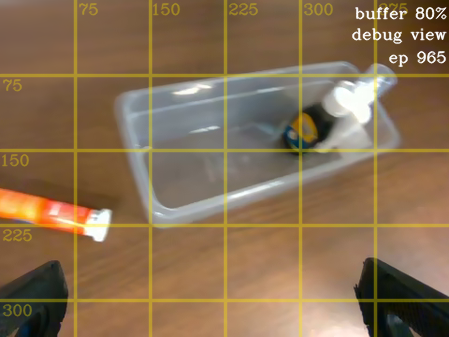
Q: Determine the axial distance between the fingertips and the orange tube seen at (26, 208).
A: 7.2 inches
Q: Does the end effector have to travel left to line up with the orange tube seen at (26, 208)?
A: yes
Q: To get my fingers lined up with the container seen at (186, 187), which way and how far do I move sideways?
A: left by 1.4 inches
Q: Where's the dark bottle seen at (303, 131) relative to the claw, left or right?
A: right
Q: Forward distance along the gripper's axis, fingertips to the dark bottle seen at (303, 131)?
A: 12.4 inches
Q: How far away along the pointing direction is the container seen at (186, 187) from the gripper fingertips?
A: 10.3 inches
